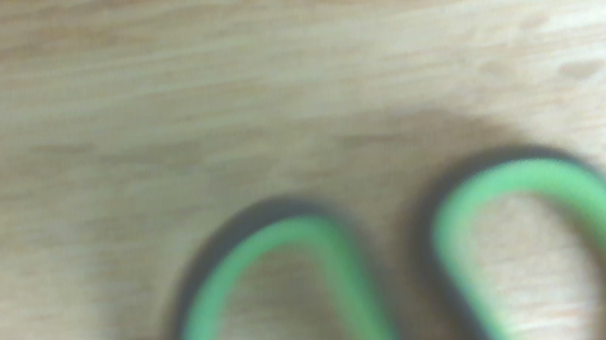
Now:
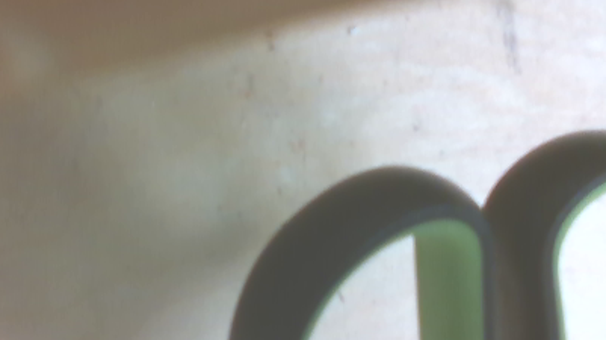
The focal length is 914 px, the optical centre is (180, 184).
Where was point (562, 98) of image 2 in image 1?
out of view
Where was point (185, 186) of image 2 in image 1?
out of view
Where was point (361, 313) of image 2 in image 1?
out of view
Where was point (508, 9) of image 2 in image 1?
out of view
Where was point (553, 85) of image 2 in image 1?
out of view
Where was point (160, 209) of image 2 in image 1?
out of view
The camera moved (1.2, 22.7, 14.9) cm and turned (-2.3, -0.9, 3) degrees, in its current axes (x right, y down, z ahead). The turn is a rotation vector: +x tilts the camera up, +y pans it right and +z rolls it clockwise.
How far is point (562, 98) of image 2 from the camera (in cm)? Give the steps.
Match in image 1: out of view, so can't triangulate
Depth by eye ~ 21.4 cm
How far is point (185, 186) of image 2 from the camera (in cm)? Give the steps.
Match in image 1: out of view, so can't triangulate
Depth by eye ~ 21.3 cm
